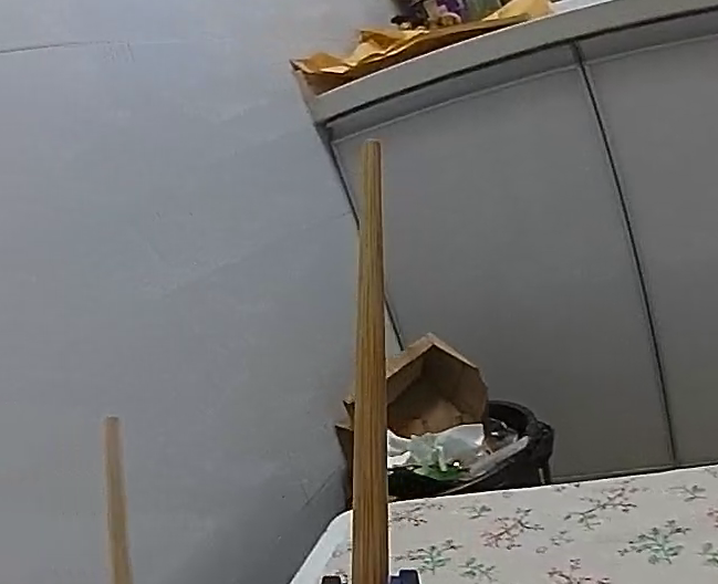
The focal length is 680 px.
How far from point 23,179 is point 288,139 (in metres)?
0.454

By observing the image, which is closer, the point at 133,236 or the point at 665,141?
the point at 133,236

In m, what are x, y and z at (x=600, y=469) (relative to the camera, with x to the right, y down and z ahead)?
(0.386, 0.272, 1.012)

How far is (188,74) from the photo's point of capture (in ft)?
2.633

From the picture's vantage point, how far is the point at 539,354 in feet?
3.307

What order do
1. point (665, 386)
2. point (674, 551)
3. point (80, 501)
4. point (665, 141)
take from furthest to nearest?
point (665, 386), point (665, 141), point (80, 501), point (674, 551)

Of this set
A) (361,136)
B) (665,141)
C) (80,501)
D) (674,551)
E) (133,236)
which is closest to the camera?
(674,551)

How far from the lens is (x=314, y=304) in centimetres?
93.0

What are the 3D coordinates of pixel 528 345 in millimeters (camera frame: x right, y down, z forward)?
(256, 77, 1012)

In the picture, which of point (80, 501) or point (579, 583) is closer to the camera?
point (579, 583)

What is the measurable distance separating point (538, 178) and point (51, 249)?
64.6 centimetres

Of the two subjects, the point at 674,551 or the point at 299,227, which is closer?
the point at 674,551

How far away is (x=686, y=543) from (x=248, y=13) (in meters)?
0.884

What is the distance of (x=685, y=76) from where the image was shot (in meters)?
0.805

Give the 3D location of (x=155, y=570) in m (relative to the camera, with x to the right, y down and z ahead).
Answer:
(-0.198, 0.259, 0.592)

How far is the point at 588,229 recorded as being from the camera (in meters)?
0.924

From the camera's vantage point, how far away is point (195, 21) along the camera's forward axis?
838 millimetres

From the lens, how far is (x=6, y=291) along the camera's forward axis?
53.3 centimetres

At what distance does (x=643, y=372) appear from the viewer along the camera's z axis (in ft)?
3.097

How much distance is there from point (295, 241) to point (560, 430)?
50.1cm

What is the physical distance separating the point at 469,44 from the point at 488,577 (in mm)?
697

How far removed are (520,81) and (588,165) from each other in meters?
0.148

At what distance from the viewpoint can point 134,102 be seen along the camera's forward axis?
2.345 ft
